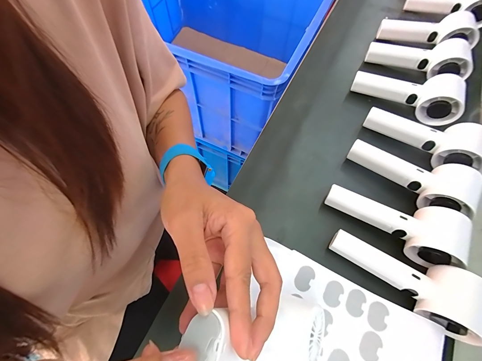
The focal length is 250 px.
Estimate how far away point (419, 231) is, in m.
0.278
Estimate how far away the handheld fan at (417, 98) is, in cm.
39.8
